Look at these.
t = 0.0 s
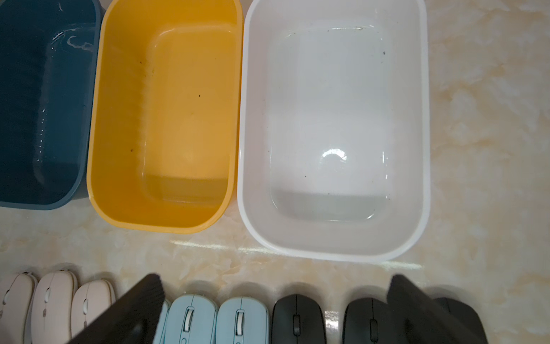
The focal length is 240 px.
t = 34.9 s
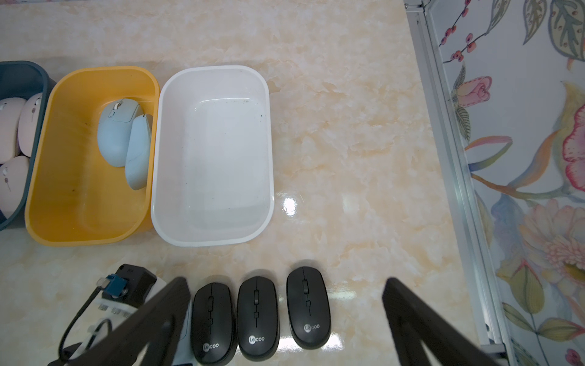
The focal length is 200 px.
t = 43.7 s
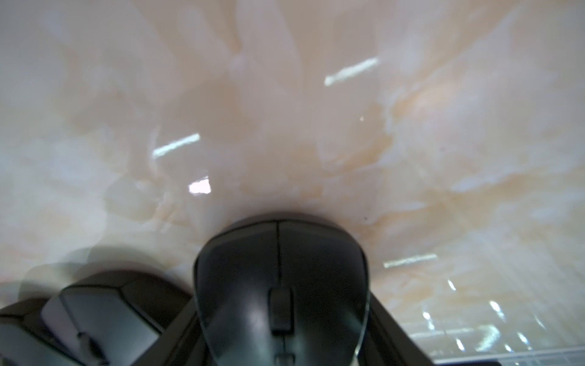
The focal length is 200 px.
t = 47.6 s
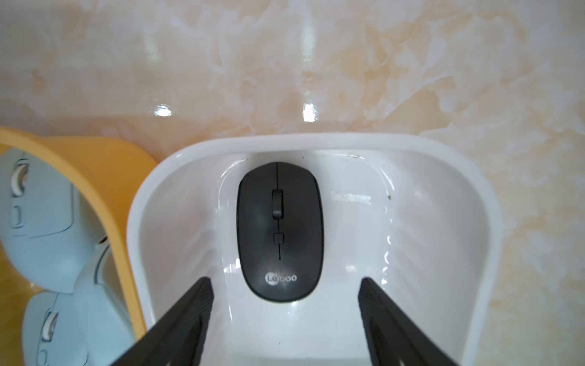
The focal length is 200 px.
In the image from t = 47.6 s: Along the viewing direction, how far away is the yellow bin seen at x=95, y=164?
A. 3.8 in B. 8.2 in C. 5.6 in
A
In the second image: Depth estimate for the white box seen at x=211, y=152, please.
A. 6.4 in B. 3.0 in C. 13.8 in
C
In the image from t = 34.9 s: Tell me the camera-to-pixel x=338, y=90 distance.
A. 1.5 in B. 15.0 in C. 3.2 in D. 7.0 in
B
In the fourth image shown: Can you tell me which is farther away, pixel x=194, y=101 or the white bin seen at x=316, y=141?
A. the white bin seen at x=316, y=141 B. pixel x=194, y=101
B
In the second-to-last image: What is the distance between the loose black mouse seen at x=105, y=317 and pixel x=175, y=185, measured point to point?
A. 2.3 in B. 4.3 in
A
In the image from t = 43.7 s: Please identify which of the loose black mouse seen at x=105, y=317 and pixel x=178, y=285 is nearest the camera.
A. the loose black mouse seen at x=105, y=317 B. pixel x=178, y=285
A
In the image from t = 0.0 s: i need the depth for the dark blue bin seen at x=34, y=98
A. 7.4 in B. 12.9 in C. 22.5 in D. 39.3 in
B
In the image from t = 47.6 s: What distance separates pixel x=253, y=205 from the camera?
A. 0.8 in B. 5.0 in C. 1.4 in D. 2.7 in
B
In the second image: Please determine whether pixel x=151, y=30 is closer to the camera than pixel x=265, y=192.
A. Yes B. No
B
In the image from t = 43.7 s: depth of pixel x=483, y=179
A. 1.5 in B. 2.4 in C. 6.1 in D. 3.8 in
B
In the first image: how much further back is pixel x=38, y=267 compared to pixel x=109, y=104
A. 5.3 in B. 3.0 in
B
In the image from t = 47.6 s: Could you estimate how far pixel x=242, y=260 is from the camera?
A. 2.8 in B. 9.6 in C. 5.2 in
C
